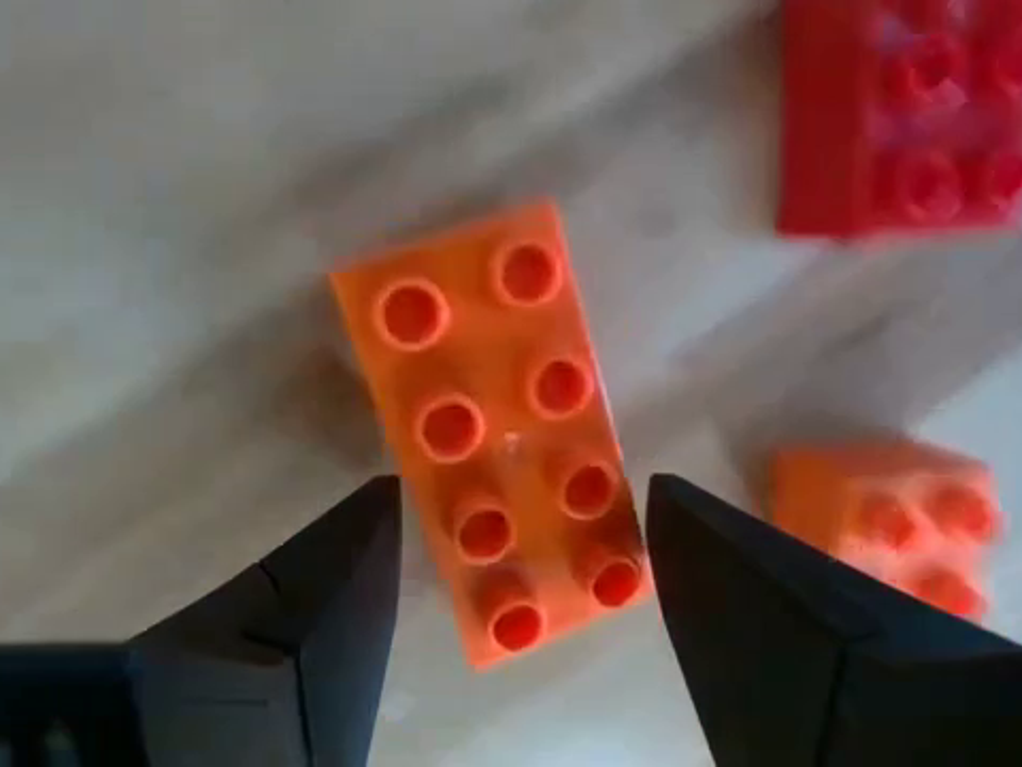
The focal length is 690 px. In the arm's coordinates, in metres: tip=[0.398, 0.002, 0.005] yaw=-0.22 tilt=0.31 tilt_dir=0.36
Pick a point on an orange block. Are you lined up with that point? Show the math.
Orange block: pixel (492, 427)
Where the gripper would land: (531, 503)
Gap right in the picture: about -0.010 m
Gap up in the picture: about 0.015 m
Picture right, in the arm's axes = (cos(yaw), sin(yaw)) = (cos(-0.22), sin(-0.22)) = (0.976, -0.218)
Picture up, in the arm's axes = (-sin(yaw), cos(yaw)) = (0.218, 0.976)
Move = gap right * picture right + gap up * picture up = -0.010 * (0.976, -0.218) + 0.015 * (0.218, 0.976) = (-0.006, 0.017) m
New position = tip + move = (0.398, 0.002) + (-0.006, 0.017) = (0.392, 0.019) m
Length of the move = sqrt((-0.006)^2 + 0.017^2) = 0.018 m
Lined up (within 0.02 m)? 0.018 < 0.02, so yes
